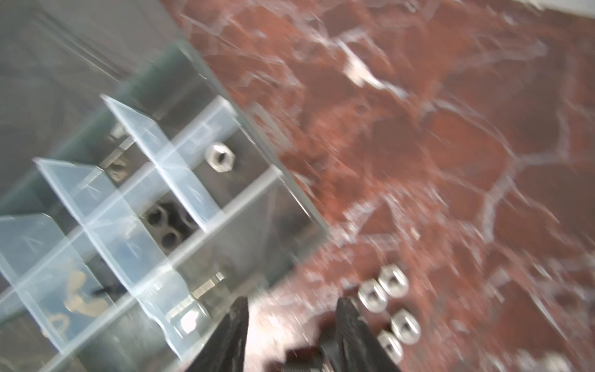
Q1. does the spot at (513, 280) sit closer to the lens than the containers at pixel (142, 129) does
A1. No

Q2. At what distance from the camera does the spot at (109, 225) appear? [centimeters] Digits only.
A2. 18.2

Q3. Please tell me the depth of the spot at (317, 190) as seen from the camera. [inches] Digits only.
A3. 8.5

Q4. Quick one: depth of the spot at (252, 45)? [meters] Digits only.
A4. 0.219

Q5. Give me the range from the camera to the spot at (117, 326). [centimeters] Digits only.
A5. 22.0

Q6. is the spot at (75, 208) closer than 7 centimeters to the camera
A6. No

